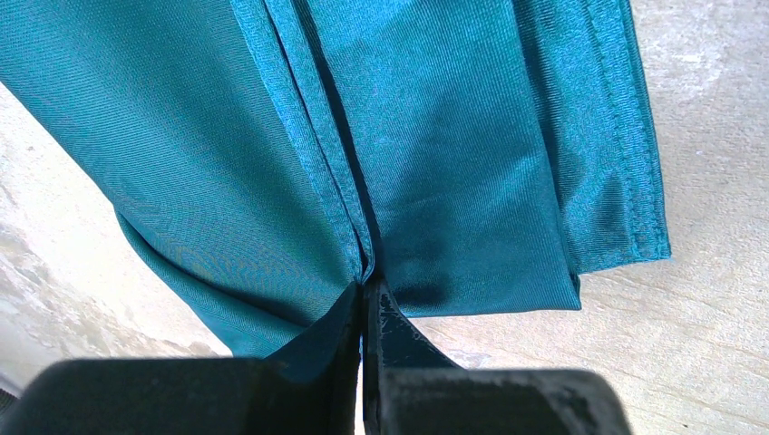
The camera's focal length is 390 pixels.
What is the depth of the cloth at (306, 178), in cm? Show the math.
Actual size: about 18.3 cm
Opposite edges: (92, 178), (660, 178)
Apparent size = 660 - 92 = 568 px
Distance = focal length * actual size / apparent size = 390 * 18.3 / 568 = 12.6 cm
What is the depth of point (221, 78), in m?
0.113
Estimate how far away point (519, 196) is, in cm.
11.1
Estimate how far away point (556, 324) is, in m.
0.143
